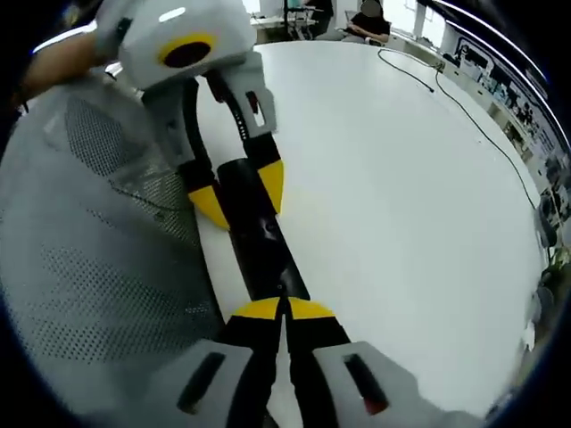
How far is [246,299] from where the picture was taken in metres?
0.138

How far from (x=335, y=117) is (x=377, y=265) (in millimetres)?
203

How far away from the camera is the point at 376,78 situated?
1.034 feet

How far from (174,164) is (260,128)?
65mm

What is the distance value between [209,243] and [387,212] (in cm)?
17.4

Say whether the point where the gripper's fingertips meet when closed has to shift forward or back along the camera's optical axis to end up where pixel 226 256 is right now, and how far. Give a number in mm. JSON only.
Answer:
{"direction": "forward", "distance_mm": 28}

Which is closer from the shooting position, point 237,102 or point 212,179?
point 237,102

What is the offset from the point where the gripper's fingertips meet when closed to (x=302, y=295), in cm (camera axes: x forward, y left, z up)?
(0.2, -0.3, -0.6)

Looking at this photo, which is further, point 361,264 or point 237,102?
point 361,264

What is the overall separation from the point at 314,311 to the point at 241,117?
0.126 metres

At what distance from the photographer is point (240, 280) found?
146 millimetres

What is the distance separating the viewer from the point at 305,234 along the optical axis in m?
0.161

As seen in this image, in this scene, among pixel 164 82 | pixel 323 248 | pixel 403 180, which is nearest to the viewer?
pixel 164 82

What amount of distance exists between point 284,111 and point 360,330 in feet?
0.912

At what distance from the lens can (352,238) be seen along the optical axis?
157 mm

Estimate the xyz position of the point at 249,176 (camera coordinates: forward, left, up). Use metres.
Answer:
(0.163, 0.031, 0.033)

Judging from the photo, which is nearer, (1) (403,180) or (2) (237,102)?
(2) (237,102)

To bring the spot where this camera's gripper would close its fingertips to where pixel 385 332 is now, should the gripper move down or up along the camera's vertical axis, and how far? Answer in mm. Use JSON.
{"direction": "down", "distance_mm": 45}

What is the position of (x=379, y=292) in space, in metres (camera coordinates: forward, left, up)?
(0.134, -0.081, -0.067)

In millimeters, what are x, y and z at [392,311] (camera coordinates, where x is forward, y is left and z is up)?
(125, -93, -85)

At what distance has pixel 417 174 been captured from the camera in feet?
0.610

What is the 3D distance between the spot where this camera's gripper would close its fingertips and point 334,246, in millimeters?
50

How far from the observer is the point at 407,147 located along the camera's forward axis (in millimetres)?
206

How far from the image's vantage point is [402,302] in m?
0.127

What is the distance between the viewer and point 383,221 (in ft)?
0.532

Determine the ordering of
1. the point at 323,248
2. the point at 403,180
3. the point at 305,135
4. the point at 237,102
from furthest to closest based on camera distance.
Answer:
the point at 305,135
the point at 403,180
the point at 323,248
the point at 237,102

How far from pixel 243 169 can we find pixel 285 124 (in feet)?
0.356
